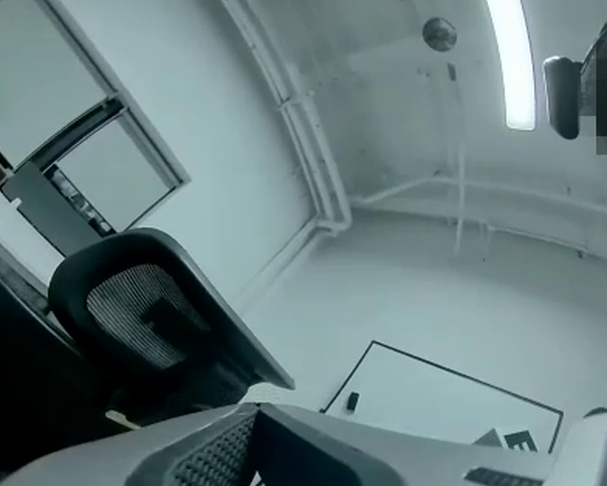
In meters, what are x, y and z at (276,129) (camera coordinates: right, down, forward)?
(-0.218, -1.051, 2.117)

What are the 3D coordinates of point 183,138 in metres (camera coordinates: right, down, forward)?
(-0.804, -0.771, 1.493)

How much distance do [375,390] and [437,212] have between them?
1.87 meters

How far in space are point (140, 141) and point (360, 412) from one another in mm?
2240

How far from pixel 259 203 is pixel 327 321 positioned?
1177 mm

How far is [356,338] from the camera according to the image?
1.74m

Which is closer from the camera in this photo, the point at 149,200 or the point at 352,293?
the point at 149,200

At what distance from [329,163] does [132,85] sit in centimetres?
158.9

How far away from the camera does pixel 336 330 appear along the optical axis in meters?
1.83

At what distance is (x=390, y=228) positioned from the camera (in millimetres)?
2613

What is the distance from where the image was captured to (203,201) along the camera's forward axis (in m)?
1.67

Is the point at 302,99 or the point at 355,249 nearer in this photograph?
the point at 302,99

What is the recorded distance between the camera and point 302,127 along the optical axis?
1989 mm

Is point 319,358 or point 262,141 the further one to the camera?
point 262,141

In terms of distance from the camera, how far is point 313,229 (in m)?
2.62

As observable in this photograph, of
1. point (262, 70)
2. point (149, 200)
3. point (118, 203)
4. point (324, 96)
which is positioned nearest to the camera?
point (118, 203)

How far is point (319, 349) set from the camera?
1741mm

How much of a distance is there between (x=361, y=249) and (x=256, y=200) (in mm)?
1176

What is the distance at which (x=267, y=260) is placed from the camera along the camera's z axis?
7.298 ft

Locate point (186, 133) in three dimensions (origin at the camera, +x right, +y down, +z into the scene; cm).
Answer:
(-78.6, -80.9, 150.6)

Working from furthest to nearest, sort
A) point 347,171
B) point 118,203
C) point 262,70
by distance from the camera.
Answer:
1. point 347,171
2. point 262,70
3. point 118,203

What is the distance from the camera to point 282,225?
7.605ft

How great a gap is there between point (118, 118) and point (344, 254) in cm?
229.4
